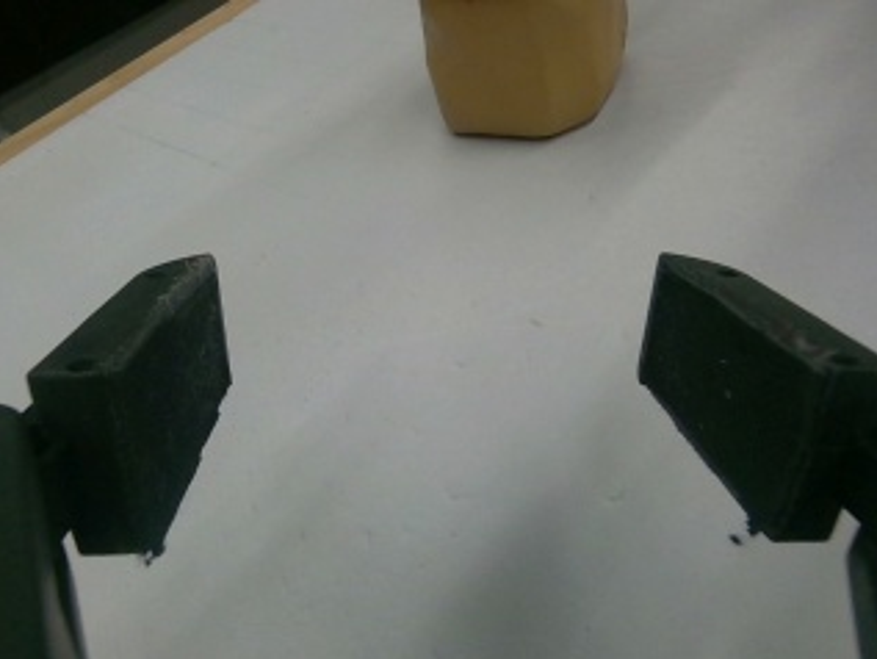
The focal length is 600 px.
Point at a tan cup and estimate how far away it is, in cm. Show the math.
Position in the image: (524, 53)
Edge pixels: (430, 69), (618, 69)
Size in the image = 618 − 430 = 188 px
True size ≈ 7.0 cm
Depth = focal length × true size / size in the image = 600 × 7.0 / 188 = 22.3 cm
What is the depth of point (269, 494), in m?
0.160
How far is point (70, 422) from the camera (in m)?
0.074
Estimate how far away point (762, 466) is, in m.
0.082
